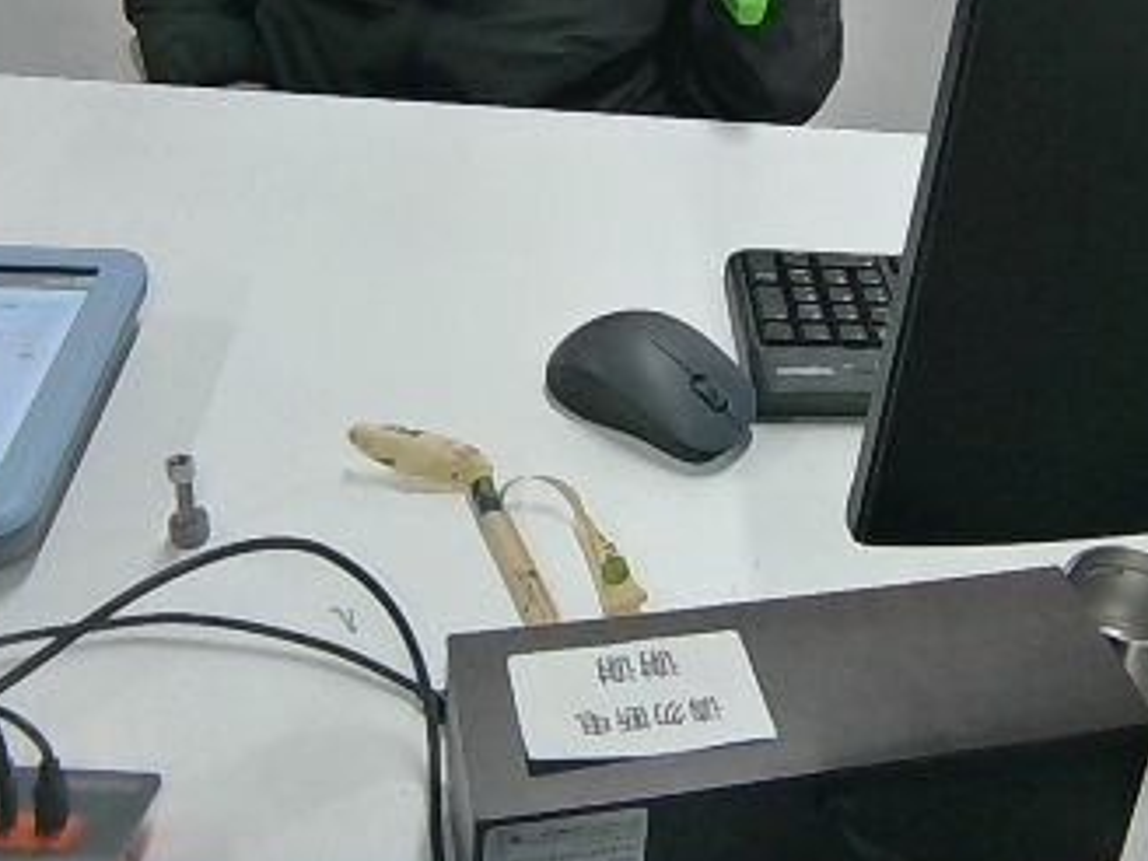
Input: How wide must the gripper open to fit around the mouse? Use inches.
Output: ~2.4 inches
